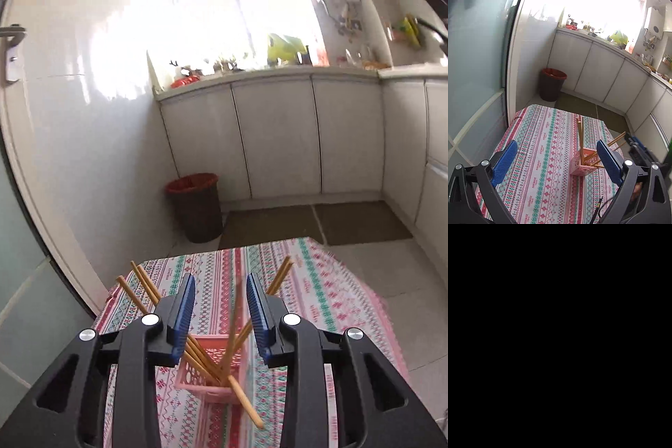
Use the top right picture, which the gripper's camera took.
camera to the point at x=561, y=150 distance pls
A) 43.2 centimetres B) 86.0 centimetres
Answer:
A)
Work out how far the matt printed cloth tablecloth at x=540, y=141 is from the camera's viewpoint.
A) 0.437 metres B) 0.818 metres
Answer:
A)
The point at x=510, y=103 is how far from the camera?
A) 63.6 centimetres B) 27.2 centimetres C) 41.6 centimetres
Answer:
C)
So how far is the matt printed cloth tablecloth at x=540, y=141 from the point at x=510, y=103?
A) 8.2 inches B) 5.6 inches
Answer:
A)
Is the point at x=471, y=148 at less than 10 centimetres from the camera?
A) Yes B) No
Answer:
B)
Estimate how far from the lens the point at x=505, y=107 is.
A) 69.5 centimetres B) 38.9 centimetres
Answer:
B)
